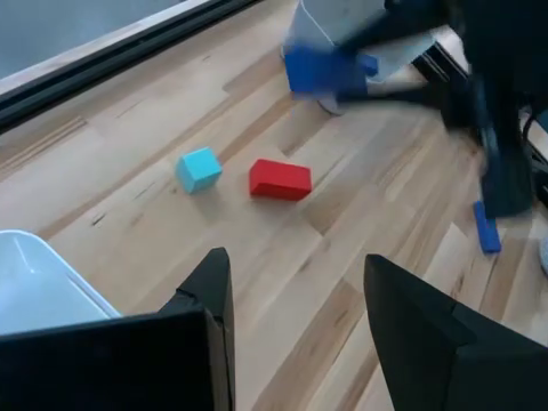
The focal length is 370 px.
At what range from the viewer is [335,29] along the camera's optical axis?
540 millimetres

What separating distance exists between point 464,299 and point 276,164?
0.30m

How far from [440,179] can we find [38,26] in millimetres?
1408

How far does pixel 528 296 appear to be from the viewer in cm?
51.5

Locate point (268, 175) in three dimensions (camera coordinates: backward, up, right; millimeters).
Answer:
(-382, 31, -5)

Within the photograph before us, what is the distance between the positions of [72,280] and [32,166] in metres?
0.12

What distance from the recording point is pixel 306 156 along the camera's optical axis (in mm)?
447

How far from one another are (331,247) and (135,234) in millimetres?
204

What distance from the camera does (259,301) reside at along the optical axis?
1.176ft

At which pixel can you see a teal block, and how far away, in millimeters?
(200,170), 353 millimeters

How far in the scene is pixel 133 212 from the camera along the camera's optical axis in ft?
1.13

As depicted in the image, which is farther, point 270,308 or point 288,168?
point 288,168

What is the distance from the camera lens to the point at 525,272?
53.2 centimetres

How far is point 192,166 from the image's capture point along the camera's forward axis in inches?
13.86

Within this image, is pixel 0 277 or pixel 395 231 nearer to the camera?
pixel 0 277

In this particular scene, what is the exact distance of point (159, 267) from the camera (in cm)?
33.4

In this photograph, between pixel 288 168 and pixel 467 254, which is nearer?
pixel 288 168

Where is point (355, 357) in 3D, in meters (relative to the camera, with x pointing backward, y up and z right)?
(-0.376, -0.158, 0.085)
